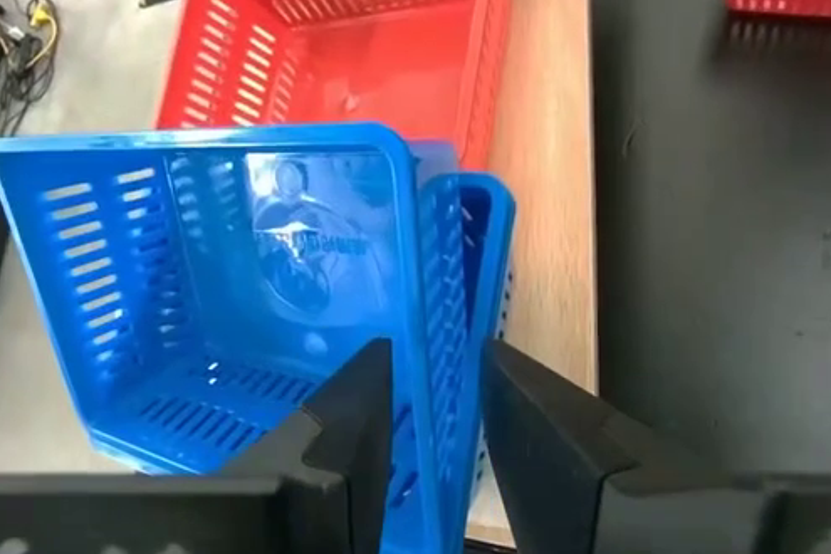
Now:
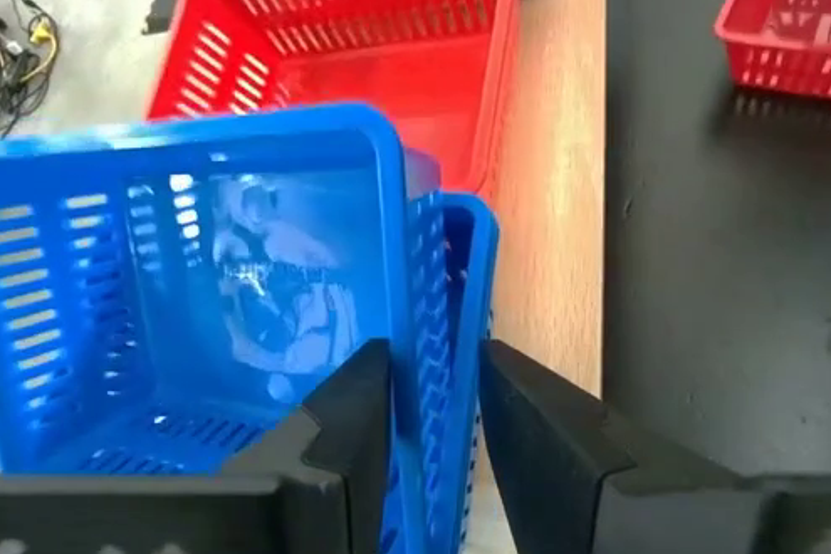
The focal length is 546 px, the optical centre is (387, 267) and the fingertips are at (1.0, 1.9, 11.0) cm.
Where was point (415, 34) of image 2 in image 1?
[411, 0]
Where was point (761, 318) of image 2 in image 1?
[759, 240]
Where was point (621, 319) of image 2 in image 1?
[623, 241]
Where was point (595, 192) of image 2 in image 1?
[583, 134]
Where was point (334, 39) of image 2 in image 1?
[336, 7]
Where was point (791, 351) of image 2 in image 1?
[788, 269]
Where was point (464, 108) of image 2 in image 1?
[457, 62]
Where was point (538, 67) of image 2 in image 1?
[525, 17]
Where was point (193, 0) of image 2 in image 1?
out of view
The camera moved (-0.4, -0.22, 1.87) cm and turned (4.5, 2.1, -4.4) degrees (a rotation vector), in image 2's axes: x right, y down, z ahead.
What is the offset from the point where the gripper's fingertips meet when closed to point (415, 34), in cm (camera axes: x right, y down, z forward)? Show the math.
Same point in image 1: (411, 0)
Lens distortion: small, but the shift is too small to rely on once the turn is undone
Depth ≈ 25.1 cm
Right of the camera = (x - centre x) · depth / focal length = (415 - 387) · 25.1 / 546 = 1.3 cm
Down from the camera = (y - centre y) · depth / focal length = (34 - 267) · 25.1 / 546 = -10.7 cm
Offset = (right, down, depth) - fingertips = (1.3, -10.7, 25.1) - (1.0, 1.9, 11.0) = (0.3, -12.6, 14.1) cm
Would the fingertips close on that exact spot? no
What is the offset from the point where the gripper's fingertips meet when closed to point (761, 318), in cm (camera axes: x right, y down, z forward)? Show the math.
Same point in image 1: (759, 240)
Lens distortion: small
With the camera's turn undone = (759, 240) rotated by (-4.5, -2.1, 4.4) degrees = (730, 310)
Parallax in x = 730 - 761 = -31 px
Pixels from centre = 730 - 387 = 343 px
Depth = (focal length · move right - pixels from centre · move ahead) / parallax = (546 · (-0.4) - 343 · 1.87) / (-31) = (-218.4 - 641.41) / (-31) = -859.81 / (-31) = 27.7 cm
Right of the camera ≈ 19.2 cm
Down from the camera ≈ 2.6 cm
Offset = (right, down, depth) - fingertips = (19.2, 2.6, 27.7) - (1.0, 1.9, 11.0) = (18.2, 0.7, 16.7) cm
Would the fingertips close on that exact spot? no
